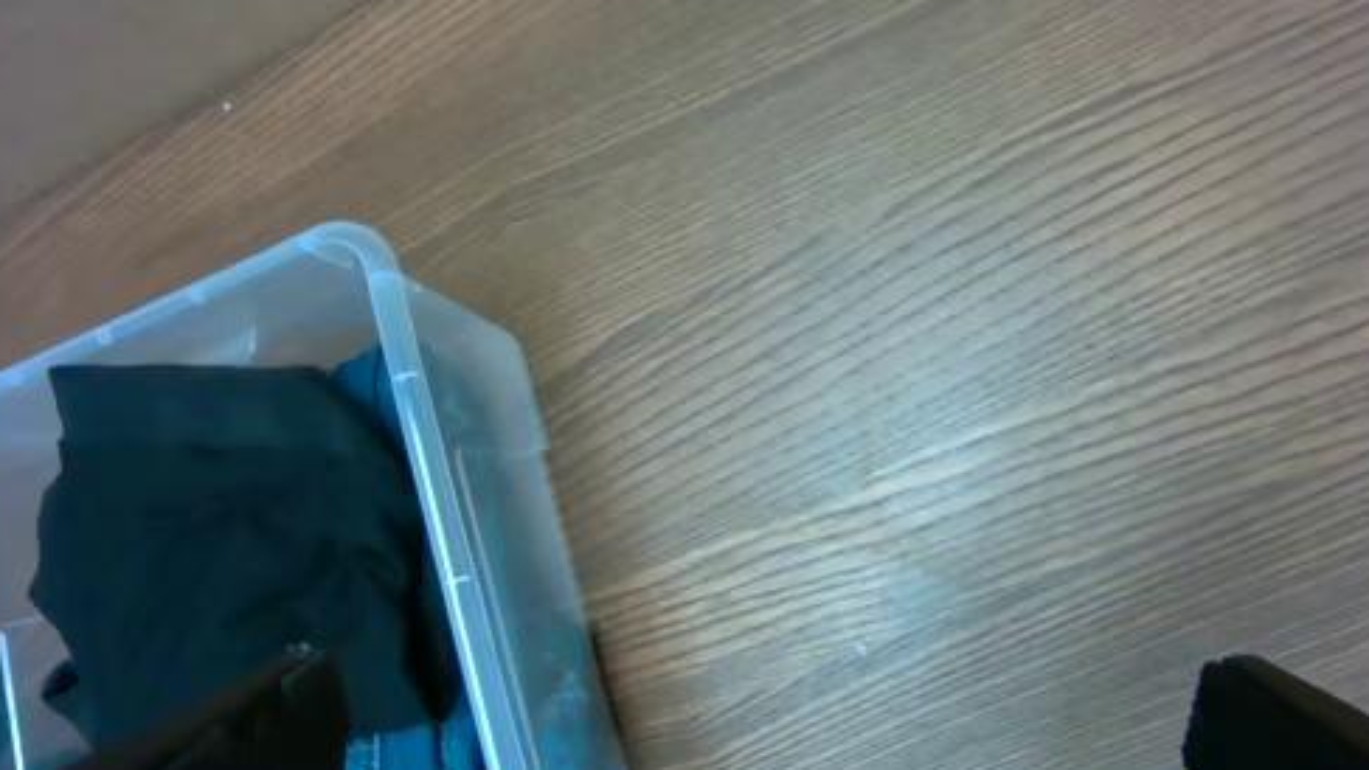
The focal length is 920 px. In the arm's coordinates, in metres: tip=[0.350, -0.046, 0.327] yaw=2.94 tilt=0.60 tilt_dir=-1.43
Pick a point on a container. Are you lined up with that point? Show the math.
Container: pixel (316, 299)
Where the gripper would land, going straight down: (935, 533)
Error right in the picture ≈ -0.257 m
Error up in the picture ≈ 0.101 m
Picture right, in the arm's axes = (cos(yaw), sin(yaw)) = (cos(2.94), sin(2.94)) = (-0.980, 0.200)
Picture up, in the arm's axes = (-sin(yaw), cos(yaw)) = (-0.200, -0.980)
Move = error right · picture right + error up · picture up = -0.257 · (-0.980, 0.200) + 0.101 · (-0.200, -0.980) = (0.232, -0.150) m
Goal = tip + move = (0.350, -0.046) + (0.232, -0.150) = (0.582, -0.196) m
Distance to move = √(0.232² + (-0.150)²) = 0.276 m
Lined up (within 0.02 m)? 0.276 ≥ 0.02, so no
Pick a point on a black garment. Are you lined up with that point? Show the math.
Black garment: pixel (229, 515)
Where the gripper would land, going straight down: (935, 533)
Error right in the picture ≈ -0.287 m
Error up in the picture ≈ 0.008 m
Picture right, in the arm's axes = (cos(yaw), sin(yaw)) = (cos(2.94), sin(2.94)) = (-0.980, 0.200)
Picture up, in the arm's axes = (-sin(yaw), cos(yaw)) = (-0.200, -0.980)
Move = error right · picture right + error up · picture up = -0.287 · (-0.980, 0.200) + 0.008 · (-0.200, -0.980) = (0.280, -0.065) m
Goal = tip + move = (0.350, -0.046) + (0.280, -0.065) = (0.630, -0.111) m
Distance to move = √(0.280² + (-0.065)²) = 0.287 m
Lined up (within 0.02 m)? 0.287 ≥ 0.02, so no
